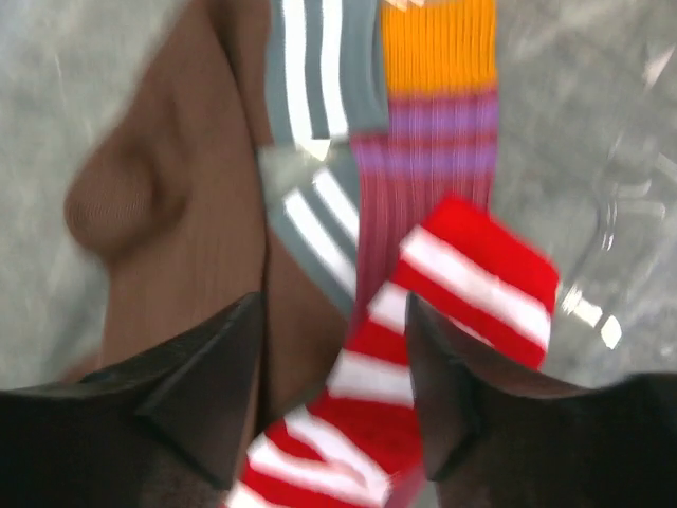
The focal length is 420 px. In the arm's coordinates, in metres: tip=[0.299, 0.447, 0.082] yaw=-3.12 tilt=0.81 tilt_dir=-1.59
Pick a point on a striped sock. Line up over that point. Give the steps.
Striped sock: pixel (344, 450)
Going straight down, the gripper lands at: (332, 282)
Offset right in the picture ~ 0.004 m
Offset up in the picture ~ -0.070 m
Picture right, in the arm's axes = (cos(yaw), sin(yaw)) = (cos(-3.12), sin(-3.12)) = (-1.000, -0.022)
Picture up, in the arm's axes = (-sin(yaw), cos(yaw)) = (0.022, -1.000)
Move = offset right * picture right + offset up * picture up = 0.004 * (-1.000, -0.022) + (-0.070) * (0.022, -1.000) = (-0.006, 0.070) m
Target = tip + move = (0.299, 0.447) + (-0.006, 0.070) = (0.293, 0.517) m
Distance to move = sqrt((-0.006)**2 + 0.070**2) = 0.070 m
Lined up to begin with (within 0.02 m)? 0.070 >= 0.02, so no
